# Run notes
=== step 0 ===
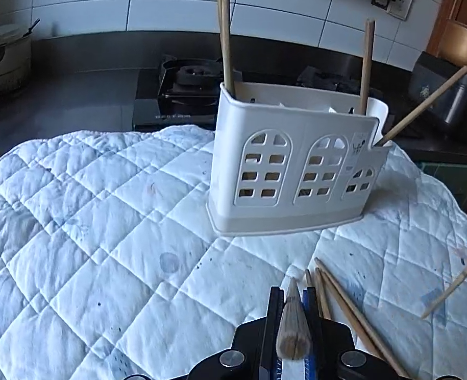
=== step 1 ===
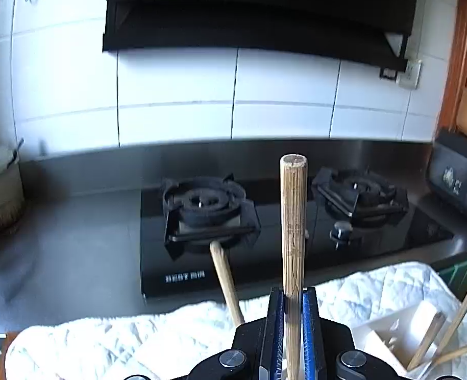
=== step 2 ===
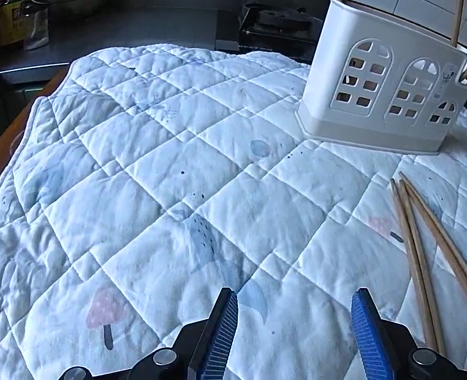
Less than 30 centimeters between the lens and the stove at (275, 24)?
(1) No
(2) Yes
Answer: 1
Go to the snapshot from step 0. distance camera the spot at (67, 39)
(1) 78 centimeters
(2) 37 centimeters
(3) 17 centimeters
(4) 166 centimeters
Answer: 1
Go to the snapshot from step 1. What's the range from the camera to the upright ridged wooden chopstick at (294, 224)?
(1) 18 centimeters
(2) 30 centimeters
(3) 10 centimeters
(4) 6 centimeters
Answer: 3
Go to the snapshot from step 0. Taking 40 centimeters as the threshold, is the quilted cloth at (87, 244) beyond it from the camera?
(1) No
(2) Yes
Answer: 1
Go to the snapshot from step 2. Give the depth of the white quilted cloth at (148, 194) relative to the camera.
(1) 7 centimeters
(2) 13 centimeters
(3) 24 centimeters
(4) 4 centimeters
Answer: 3
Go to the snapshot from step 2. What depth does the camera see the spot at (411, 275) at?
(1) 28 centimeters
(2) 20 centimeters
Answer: 2
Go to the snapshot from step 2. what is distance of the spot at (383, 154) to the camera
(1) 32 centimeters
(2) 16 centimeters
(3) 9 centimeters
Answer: 1
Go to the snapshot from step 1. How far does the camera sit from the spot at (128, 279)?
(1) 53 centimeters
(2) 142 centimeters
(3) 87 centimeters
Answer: 1
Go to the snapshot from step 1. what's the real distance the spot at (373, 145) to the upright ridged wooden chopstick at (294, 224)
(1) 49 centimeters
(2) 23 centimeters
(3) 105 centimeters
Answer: 3
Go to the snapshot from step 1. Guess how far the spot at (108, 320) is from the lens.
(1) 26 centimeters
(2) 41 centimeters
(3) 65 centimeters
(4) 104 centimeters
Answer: 2
